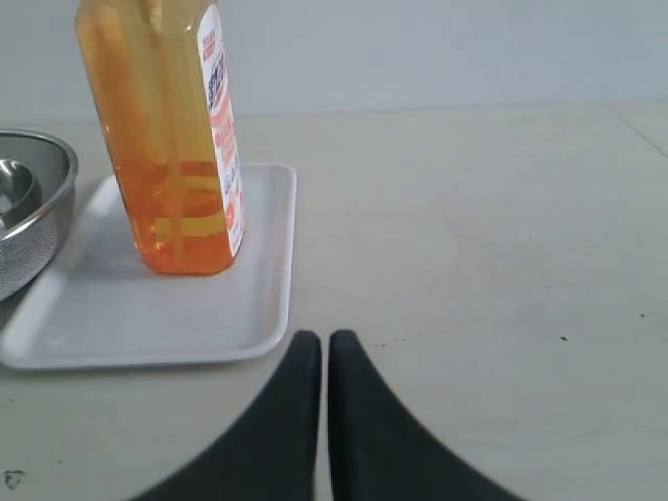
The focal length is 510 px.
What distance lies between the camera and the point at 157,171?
36.0 cm

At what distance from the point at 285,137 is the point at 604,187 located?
1.145 ft

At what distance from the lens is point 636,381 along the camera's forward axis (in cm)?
31.5

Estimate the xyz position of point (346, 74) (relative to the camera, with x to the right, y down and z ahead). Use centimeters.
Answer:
(1.6, -19.3, 64.1)

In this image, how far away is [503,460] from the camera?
0.907ft

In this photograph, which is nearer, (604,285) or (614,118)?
(604,285)

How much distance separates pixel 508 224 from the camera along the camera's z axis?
0.456m

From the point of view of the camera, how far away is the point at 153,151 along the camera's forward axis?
350mm

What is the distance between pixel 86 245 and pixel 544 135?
50.1cm

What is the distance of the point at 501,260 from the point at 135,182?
28.6cm

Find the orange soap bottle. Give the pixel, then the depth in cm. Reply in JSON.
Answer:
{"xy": [168, 137], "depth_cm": 34.4}

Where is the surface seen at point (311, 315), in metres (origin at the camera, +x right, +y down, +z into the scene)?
(-0.015, 0.062, 0.371)

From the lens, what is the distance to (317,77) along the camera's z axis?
64.3 centimetres

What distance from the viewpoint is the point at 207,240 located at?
0.394 metres

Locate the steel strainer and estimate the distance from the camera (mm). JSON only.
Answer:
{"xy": [41, 223], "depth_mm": 357}

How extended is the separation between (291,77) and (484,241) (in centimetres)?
33.9

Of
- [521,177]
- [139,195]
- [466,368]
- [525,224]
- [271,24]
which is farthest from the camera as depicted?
[271,24]

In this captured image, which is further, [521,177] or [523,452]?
[521,177]

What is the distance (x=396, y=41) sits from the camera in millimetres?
617
